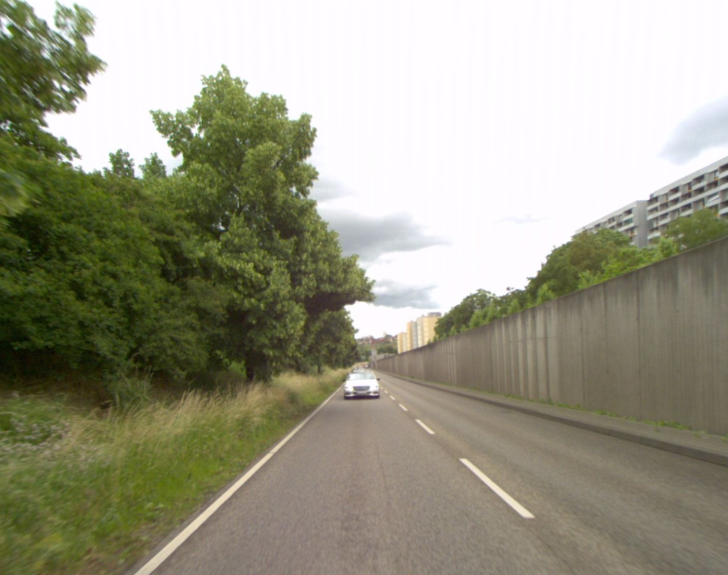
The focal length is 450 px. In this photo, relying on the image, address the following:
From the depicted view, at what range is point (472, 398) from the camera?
20083mm

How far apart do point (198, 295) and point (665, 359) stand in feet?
35.1

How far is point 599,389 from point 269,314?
30.6 feet

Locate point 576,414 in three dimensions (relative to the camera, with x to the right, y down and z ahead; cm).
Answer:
(579, 347, 1185)

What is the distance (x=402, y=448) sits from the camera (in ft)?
28.8

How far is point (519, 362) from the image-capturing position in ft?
55.7

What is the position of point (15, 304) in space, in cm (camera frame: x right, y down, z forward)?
(-492, 26, 638)

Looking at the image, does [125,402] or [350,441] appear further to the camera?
[350,441]

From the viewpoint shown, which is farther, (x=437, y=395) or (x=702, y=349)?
(x=437, y=395)

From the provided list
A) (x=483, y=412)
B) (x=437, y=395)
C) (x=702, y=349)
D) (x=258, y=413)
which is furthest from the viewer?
(x=437, y=395)

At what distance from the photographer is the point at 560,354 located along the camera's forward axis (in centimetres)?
1350

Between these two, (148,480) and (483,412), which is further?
(483,412)

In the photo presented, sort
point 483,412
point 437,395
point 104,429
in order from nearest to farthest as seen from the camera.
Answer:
point 104,429
point 483,412
point 437,395

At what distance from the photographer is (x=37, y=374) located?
8.12m

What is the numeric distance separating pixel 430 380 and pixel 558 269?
39327 millimetres

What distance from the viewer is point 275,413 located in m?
12.5

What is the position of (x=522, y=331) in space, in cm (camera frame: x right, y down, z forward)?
(587, 168, 1669)

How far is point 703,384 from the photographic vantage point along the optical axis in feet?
25.7

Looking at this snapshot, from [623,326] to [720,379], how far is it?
2.92m

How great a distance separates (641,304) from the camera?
9687 millimetres

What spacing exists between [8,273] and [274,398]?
696 centimetres

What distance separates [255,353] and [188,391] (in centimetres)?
269

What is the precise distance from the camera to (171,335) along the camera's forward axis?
11038 millimetres
